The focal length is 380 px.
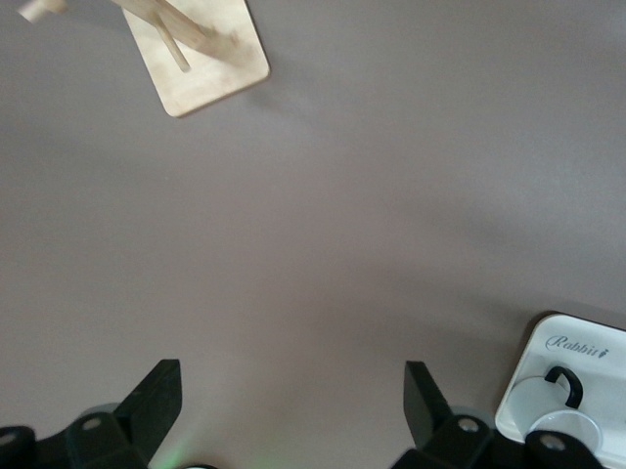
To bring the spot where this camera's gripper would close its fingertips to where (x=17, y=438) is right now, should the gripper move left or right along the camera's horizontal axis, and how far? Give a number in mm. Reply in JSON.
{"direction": "left", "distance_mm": 67}

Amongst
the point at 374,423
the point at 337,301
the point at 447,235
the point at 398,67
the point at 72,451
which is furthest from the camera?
the point at 374,423

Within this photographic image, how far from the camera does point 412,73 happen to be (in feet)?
1.639

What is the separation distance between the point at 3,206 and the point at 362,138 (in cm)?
58.2

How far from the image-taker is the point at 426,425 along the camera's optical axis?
4.62 inches

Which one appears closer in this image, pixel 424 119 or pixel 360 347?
pixel 424 119

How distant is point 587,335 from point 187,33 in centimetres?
69.1

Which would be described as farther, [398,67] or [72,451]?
[398,67]

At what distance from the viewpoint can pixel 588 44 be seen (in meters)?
0.471

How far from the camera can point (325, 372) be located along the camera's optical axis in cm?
61.6

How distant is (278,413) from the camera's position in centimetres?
64.3

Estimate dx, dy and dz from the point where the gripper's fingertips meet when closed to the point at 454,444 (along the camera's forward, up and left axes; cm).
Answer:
(-6.8, 1.0, -4.6)

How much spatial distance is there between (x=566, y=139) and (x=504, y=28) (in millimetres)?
165

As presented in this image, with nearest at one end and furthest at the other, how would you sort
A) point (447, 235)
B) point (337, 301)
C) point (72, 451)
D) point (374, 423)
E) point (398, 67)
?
point (72, 451), point (398, 67), point (447, 235), point (337, 301), point (374, 423)

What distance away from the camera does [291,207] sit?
1.832 feet

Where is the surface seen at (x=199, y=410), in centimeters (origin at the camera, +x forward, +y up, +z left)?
(65.9, -30.2, 20.5)

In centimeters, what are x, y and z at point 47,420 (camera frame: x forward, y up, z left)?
(70.0, -33.9, 50.0)

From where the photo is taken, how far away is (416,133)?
517mm

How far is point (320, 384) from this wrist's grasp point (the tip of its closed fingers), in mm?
491

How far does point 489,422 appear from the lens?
0.606 m

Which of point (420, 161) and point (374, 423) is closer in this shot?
point (420, 161)

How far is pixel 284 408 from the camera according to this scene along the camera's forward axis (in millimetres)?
640

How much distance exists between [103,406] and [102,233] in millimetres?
312

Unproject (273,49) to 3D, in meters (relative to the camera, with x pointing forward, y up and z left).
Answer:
(0.511, 0.257, 0.058)

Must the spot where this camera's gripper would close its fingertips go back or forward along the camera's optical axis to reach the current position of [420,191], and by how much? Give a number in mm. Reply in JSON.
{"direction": "forward", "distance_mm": 370}

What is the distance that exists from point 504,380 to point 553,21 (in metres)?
0.507

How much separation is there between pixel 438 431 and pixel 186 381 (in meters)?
0.632
